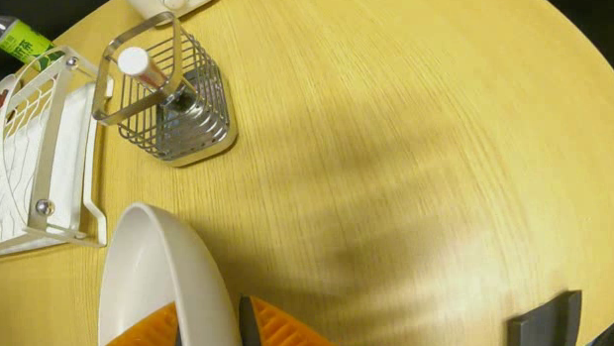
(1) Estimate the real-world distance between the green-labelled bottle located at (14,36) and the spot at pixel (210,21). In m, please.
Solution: Close to 0.314 m.
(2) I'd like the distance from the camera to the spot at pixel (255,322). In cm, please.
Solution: It's about 11.2 cm away.
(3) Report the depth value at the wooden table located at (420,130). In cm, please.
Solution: 21.5 cm or so.
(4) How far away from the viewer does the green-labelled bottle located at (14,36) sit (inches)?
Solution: 11.4 in or so.
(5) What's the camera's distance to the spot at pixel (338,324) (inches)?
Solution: Approximately 7.0 in.
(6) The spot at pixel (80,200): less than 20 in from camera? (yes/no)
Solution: Yes
